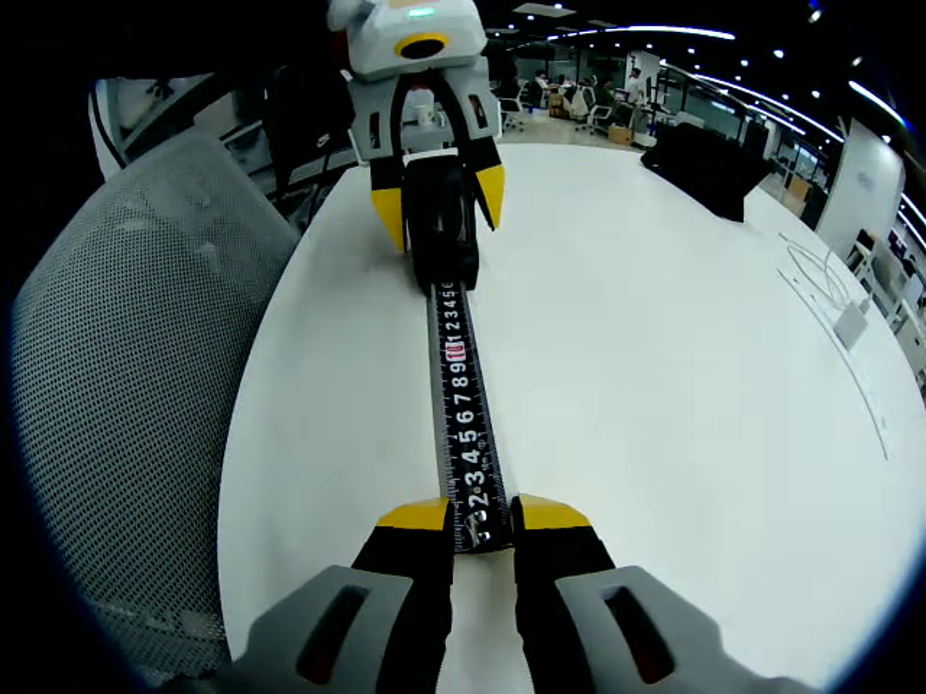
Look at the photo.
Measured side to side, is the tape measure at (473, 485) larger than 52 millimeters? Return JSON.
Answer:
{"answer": false}
